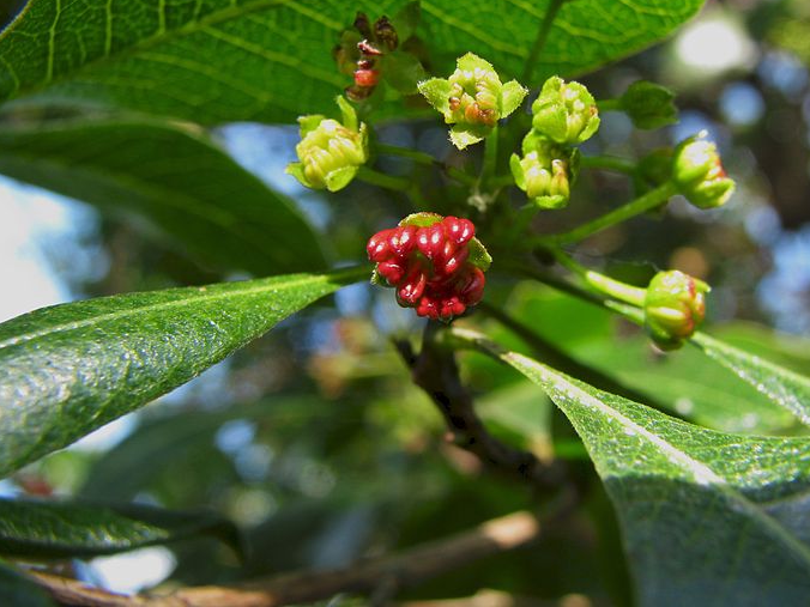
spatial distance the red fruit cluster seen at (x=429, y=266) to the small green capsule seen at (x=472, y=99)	18 millimeters
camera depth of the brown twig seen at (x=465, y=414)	157 millimeters
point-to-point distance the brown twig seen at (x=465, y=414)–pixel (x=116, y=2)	58 millimeters
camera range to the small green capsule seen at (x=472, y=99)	146 millimeters
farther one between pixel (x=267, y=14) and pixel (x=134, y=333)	pixel (x=267, y=14)
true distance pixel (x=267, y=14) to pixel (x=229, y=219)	49 millimeters
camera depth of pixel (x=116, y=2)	154 millimeters
